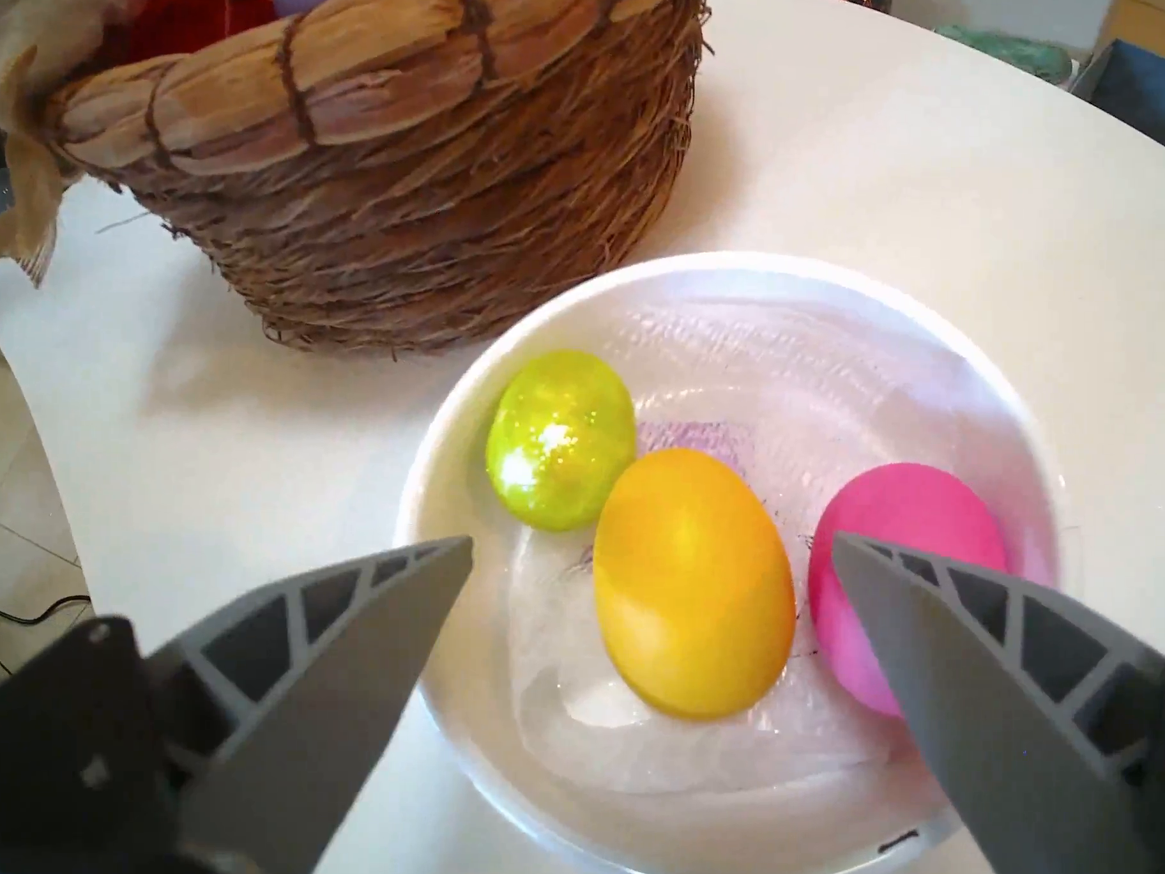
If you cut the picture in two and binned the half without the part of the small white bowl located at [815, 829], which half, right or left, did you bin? left
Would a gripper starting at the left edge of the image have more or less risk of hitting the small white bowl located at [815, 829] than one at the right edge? less
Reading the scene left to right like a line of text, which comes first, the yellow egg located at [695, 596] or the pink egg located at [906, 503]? the yellow egg
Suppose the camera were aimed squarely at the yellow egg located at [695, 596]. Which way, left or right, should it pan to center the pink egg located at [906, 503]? right
